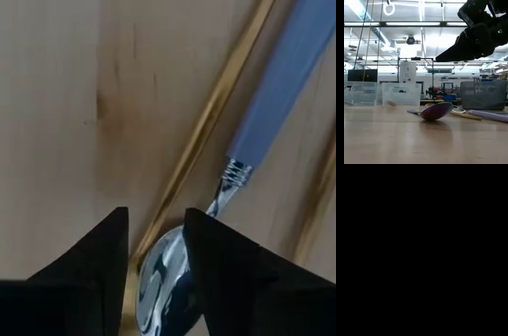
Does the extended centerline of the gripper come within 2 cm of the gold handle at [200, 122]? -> nope
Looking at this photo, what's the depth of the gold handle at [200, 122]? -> The camera is 11.2 cm from the gold handle at [200, 122].
